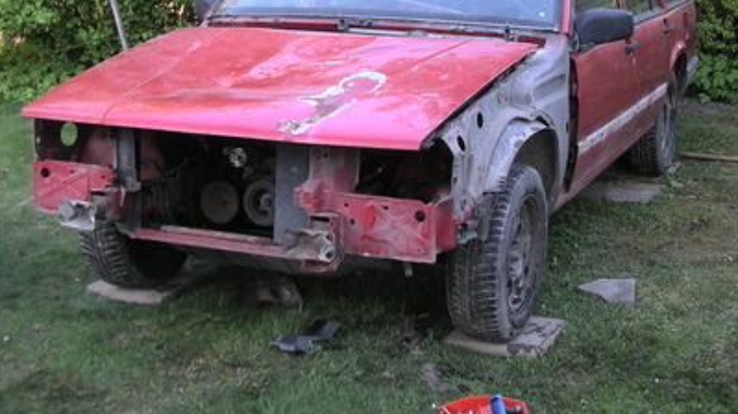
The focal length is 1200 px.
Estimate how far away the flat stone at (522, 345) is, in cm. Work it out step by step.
Opposite edges: (445, 344), (565, 322)
True size ≈ 43.0 cm
Size in the image = √((565 - 445)² + (344 - 322)²) = 122 px
Distance from the camera = focal length · true size / size in the image = 1200 · 43.0 / 122 = 423.0 cm
